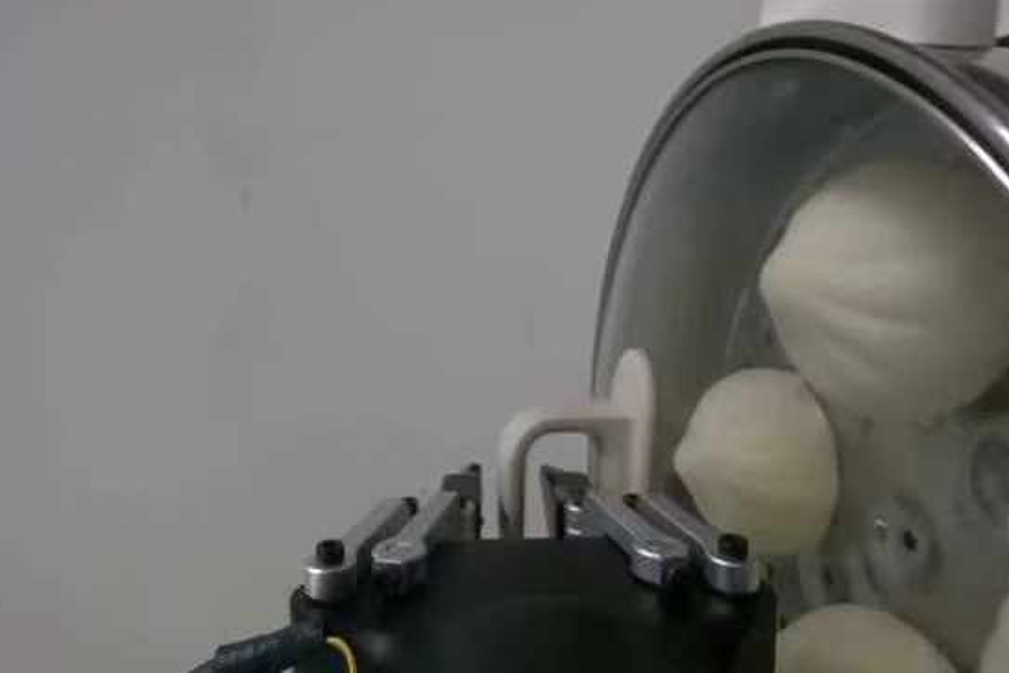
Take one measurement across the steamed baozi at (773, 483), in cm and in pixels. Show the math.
Physical size ~ 7.1 cm
Edge pixels: (717, 385), (809, 546)
Size in the image = sqrt((809 - 717)**2 + (546 - 385)**2) = 185 px
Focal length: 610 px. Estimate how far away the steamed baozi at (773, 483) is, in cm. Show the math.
Distance = focal length * physical size / size in the image = 610 * 7.1 / 185 = 23.4 cm
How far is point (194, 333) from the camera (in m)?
0.461
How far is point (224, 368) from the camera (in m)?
0.465
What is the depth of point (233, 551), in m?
0.481
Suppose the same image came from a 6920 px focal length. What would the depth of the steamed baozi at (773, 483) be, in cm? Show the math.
Distance = focal length * physical size / size in the image = 6920 * 7.1 / 185 = 265.6 cm
